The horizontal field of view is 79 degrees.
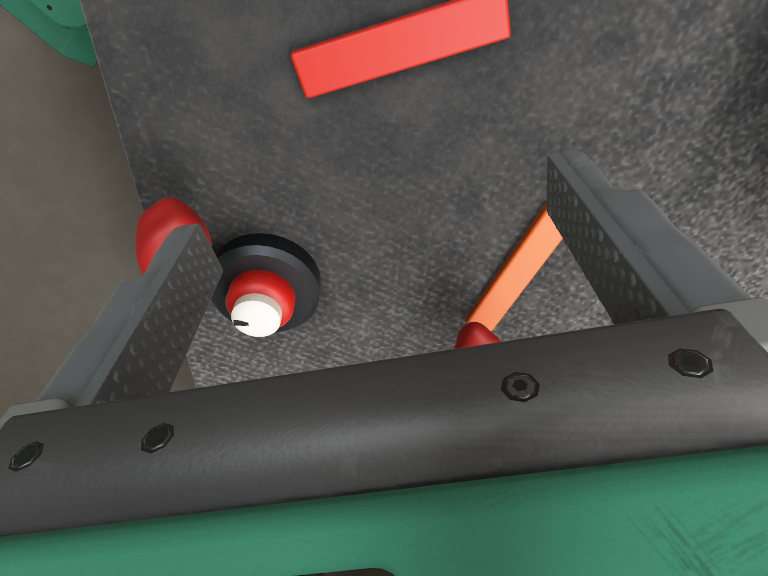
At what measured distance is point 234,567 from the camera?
0.048m

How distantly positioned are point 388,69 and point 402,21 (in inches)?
1.22

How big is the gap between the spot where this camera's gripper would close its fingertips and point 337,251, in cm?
28.3

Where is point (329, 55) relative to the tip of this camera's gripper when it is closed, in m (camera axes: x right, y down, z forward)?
(-0.034, -0.137, 0.168)

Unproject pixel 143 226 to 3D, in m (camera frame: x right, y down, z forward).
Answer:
(-0.168, -0.043, 0.322)

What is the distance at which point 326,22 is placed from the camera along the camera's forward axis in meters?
0.316

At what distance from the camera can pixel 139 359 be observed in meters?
0.111

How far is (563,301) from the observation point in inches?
18.71

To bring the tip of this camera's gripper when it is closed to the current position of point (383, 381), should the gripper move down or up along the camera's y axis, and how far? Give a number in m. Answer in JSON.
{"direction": "down", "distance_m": 0.036}

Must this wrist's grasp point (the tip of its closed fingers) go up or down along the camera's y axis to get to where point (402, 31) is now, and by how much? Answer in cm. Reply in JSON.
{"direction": "up", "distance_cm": 14.9}

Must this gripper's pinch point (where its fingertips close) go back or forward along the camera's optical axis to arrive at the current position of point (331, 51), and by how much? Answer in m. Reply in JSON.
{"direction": "forward", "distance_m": 0.167}

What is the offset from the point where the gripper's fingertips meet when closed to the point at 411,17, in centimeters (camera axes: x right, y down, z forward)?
(2.2, -15.6, 15.6)

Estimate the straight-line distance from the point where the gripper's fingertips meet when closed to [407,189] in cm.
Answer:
25.1

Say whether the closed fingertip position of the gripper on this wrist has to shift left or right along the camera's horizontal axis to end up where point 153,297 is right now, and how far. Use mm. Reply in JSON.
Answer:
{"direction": "left", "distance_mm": 56}

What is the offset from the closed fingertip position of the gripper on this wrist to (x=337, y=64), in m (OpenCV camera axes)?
(-0.029, -0.133, 0.172)

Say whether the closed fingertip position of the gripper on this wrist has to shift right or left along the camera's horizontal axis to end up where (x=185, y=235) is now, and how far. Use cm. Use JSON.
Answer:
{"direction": "left", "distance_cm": 5.9}

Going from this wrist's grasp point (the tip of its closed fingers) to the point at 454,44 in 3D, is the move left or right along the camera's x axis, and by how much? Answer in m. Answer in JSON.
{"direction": "right", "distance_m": 0.052}

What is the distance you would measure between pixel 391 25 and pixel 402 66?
0.027 m

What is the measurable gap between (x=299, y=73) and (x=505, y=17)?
145 millimetres

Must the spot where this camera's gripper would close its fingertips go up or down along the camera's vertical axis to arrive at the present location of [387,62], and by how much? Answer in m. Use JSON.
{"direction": "up", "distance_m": 0.134}
